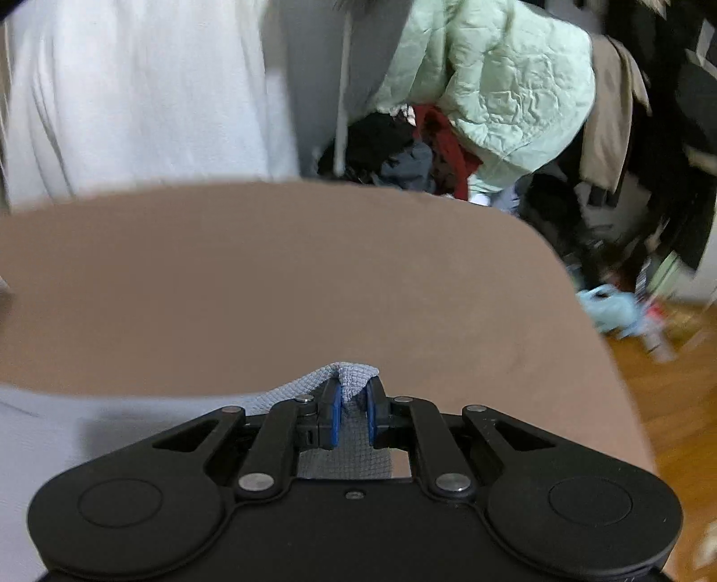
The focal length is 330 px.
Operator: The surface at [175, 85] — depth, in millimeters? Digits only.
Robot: 505
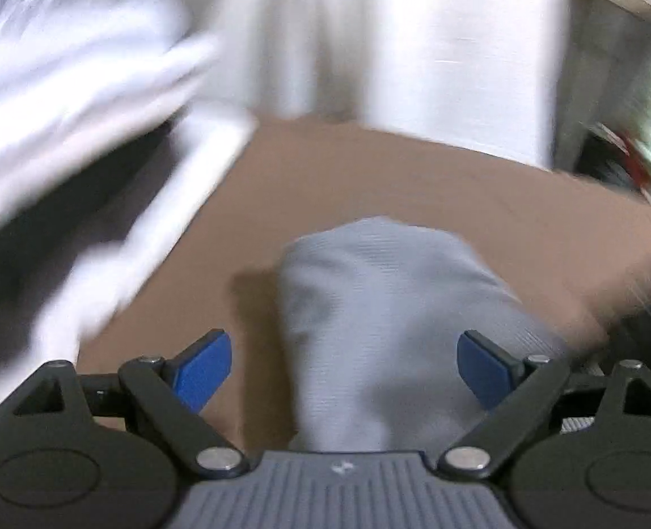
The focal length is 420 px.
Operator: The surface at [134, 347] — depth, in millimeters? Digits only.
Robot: 261
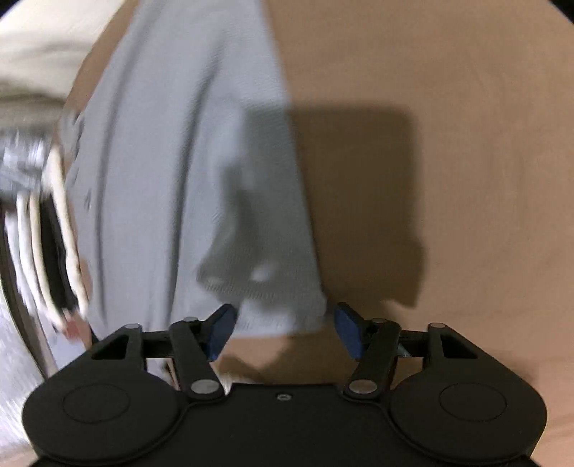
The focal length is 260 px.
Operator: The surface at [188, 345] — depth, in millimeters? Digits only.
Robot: 78
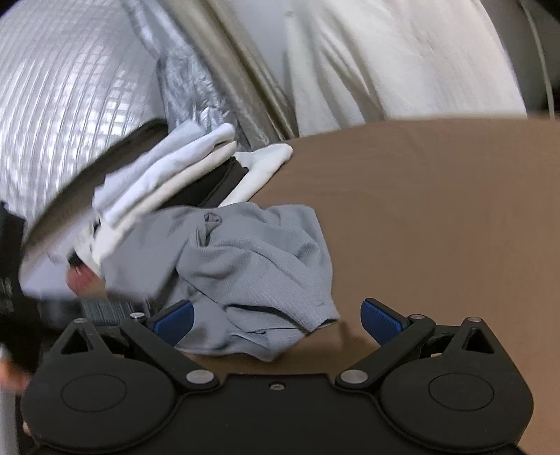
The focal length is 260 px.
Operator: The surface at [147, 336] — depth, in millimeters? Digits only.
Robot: 74
